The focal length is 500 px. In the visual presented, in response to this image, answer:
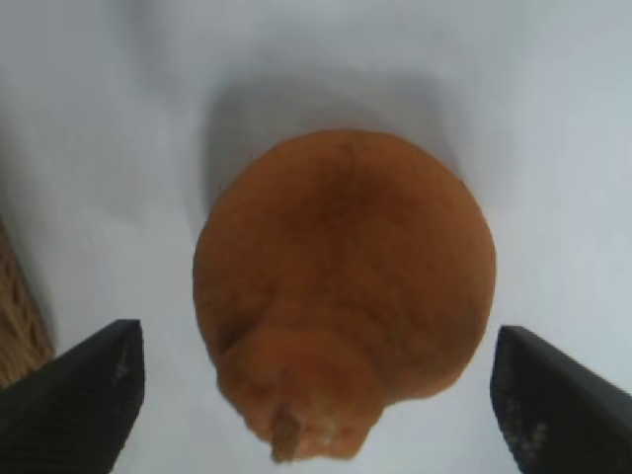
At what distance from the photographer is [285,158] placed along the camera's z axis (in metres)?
0.126

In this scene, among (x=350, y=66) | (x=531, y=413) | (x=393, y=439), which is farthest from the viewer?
(x=393, y=439)

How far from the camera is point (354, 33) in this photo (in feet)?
0.443

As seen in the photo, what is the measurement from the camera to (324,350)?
0.096 meters

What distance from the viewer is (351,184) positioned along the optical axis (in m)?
0.117

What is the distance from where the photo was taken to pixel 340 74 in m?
0.139

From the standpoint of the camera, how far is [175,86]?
0.488 feet

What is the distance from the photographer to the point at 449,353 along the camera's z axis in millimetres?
111

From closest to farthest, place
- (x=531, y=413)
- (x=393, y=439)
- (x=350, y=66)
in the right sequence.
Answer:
(x=531, y=413) < (x=350, y=66) < (x=393, y=439)

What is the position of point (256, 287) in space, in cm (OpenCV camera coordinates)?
(-1.4, 1.4, 11.0)

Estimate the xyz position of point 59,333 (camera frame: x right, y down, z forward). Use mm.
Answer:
(-98, 40, 192)

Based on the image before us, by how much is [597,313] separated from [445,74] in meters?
0.084

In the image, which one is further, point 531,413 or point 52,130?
point 52,130

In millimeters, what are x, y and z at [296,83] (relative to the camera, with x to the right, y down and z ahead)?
(-6, -40, 142)

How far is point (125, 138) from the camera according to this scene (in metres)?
0.158

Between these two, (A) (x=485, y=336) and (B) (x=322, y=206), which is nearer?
(B) (x=322, y=206)

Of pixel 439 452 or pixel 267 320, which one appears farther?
pixel 439 452

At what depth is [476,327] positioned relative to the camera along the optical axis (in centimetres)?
11.8

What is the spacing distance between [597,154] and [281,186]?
3.33 inches

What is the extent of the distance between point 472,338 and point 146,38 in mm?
119

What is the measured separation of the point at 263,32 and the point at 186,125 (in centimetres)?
3.6

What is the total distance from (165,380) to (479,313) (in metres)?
0.125

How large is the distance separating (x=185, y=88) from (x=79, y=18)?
0.116 feet
